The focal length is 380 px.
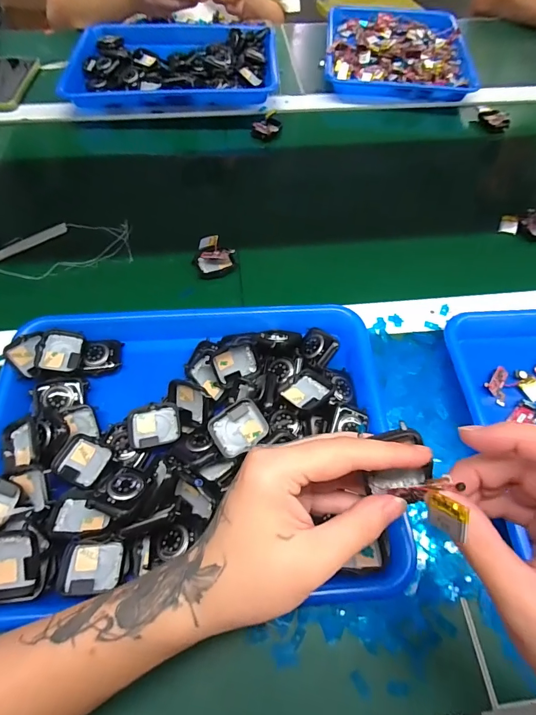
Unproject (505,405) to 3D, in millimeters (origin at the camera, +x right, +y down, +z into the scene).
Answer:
(223, 44, 360)

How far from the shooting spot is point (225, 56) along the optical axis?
61.4 centimetres

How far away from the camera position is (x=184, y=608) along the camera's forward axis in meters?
0.186

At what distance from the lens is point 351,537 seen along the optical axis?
0.193 m

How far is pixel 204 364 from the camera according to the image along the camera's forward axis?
34.7 centimetres

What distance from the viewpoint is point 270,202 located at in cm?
106.8

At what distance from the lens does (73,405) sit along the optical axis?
0.335 meters

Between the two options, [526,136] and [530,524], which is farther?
[526,136]

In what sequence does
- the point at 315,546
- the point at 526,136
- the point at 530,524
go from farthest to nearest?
1. the point at 526,136
2. the point at 530,524
3. the point at 315,546

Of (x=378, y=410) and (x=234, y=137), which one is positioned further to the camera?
(x=234, y=137)

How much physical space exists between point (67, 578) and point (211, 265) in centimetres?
32.3

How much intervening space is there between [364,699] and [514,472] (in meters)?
0.195

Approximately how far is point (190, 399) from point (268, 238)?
2.851 ft

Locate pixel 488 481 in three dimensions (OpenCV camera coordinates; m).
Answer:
(0.114, 0.064, 0.198)

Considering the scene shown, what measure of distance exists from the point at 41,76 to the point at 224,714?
0.891 m

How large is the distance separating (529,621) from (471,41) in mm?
1158

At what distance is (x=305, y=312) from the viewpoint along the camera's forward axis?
1.272 feet

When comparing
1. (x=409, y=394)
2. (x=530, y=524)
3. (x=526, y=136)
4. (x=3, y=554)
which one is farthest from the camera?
(x=526, y=136)

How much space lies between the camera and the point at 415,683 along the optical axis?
26.4cm

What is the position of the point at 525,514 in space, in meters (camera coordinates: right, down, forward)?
(0.142, 0.086, 0.212)

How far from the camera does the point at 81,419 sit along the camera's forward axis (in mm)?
336

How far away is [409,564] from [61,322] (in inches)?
14.29

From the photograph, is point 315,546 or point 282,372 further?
point 282,372
